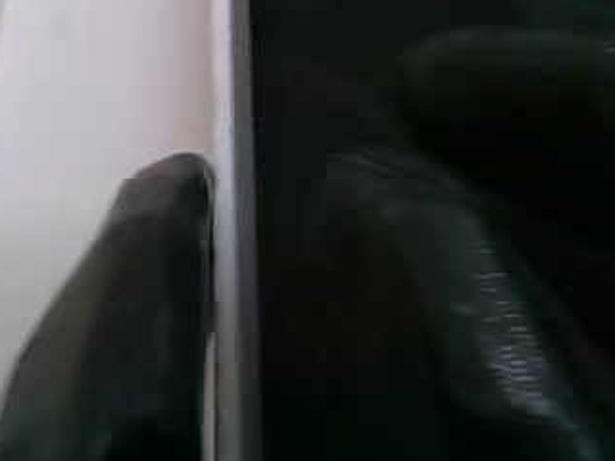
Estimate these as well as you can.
Give the depth of the spot at pixel (89,285) relative to the camera. I need it in centimeters.
Approx. 7.0 cm.
Estimate the distance that separates the spot at pixel (469,325) and the spot at pixel (89,285). I need it in centimeters.
Approx. 3.3 cm.
The spot at pixel (156,202) and the spot at pixel (29,356): distance? I need it in centimeters.
Approx. 2.1 cm.
Taking 3.2 cm as the threshold, is the spot at pixel (133,275) beyond it from the camera? True or false?
True.
Distance of the spot at pixel (29,356) from the lens? I need it in centimeters.
Approx. 6.6 cm.
Distance between the spot at pixel (133,275) and the spot at pixel (614,150) please
I need it in centimeters.
Approx. 5.1 cm.
How much distance separates the camera from the spot at pixel (469,325)? I need it in centimeters.
Approx. 6.6 cm.
How far away does the spot at pixel (614,150) sit from the point where this was shot? I need it in centimeters.
Approx. 8.5 cm.
